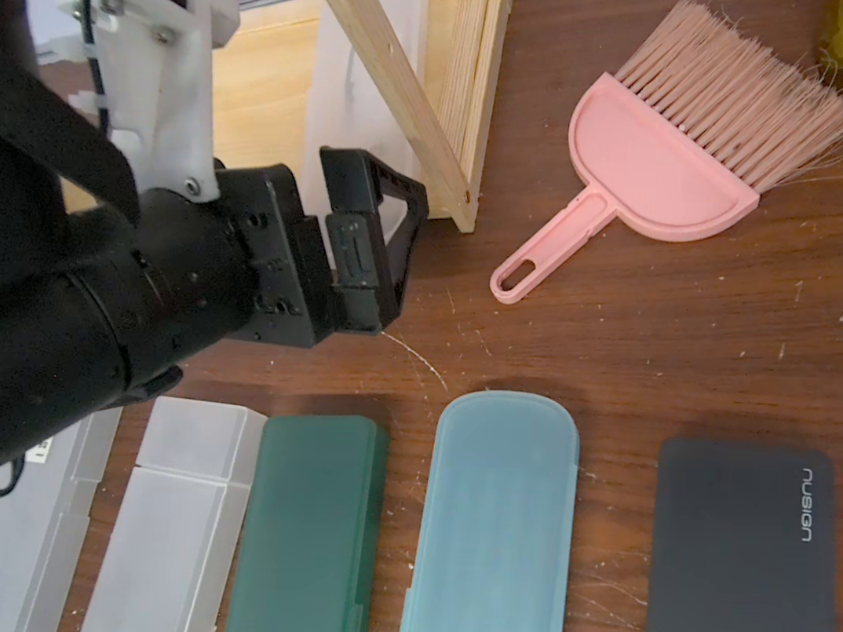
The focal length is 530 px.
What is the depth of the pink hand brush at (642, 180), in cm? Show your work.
True size: about 19.5 cm
Opposite edges: (514, 302), (773, 57)
Size in pixels = sqrt((773 - 514)^2 + (302 - 57)^2) = 357 px
Distance = focal length * true size / size in pixels = 530 * 19.5 / 357 = 28.9 cm
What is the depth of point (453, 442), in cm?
28.0
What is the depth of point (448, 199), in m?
0.306
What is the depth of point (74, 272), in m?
0.163
